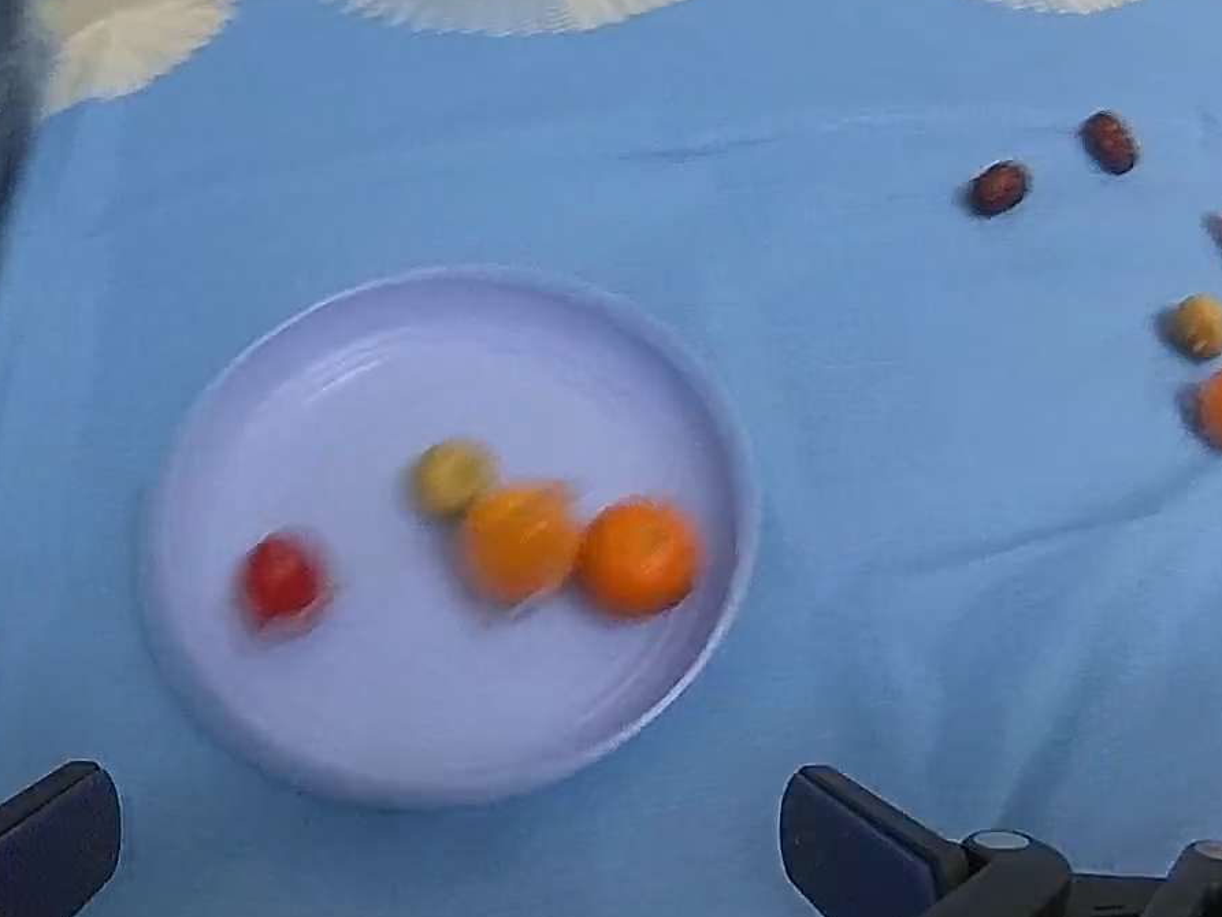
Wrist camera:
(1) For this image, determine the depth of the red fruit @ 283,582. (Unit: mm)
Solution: 317 mm
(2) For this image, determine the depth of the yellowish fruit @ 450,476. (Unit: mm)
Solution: 334 mm
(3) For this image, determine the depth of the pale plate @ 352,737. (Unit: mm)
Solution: 311 mm
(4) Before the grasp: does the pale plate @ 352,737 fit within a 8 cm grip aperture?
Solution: no
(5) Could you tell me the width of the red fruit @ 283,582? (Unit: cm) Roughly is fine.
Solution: 3 cm
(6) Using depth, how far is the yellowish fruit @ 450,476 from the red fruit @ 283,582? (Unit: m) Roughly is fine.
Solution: 0.06 m
